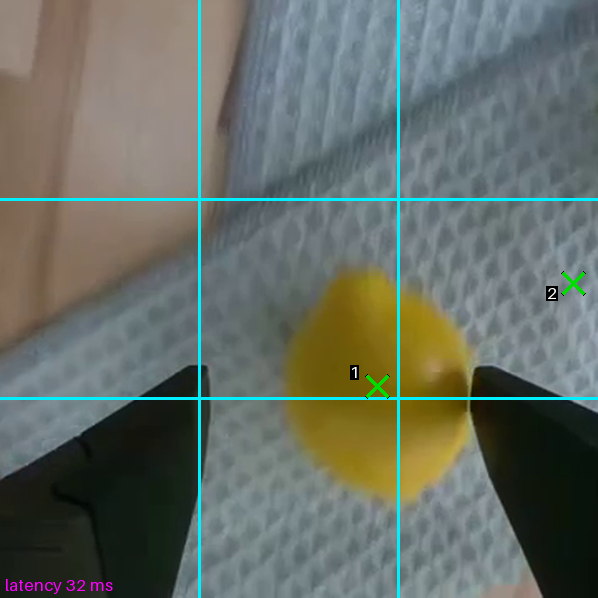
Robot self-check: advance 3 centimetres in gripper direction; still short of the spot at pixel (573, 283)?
Yes
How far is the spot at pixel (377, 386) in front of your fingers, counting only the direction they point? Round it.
1 centimetre
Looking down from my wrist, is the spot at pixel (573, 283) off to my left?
No
